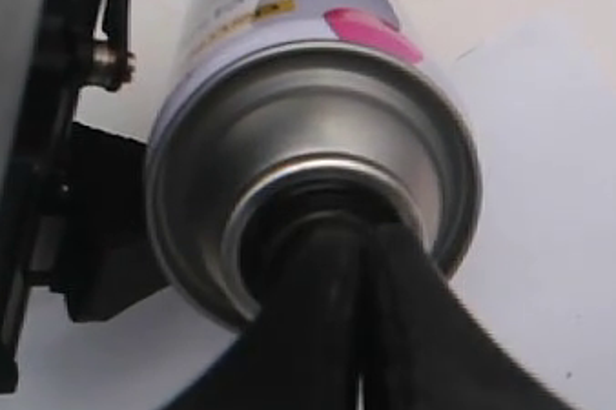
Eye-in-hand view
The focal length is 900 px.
The distance separating the paper seen at (587,235) from the fingertips is 6.1 in.
Straight-line range from the fingertips to the can seen at (261,144): 1.5 in.
